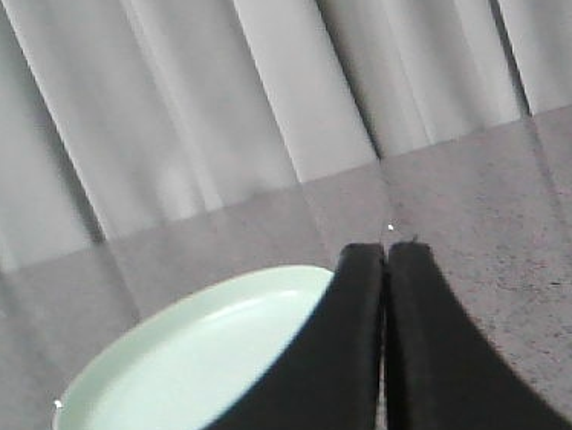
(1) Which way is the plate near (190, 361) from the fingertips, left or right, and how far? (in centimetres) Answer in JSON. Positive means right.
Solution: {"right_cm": -12.2}
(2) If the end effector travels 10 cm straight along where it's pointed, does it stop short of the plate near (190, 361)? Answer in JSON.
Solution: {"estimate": true}
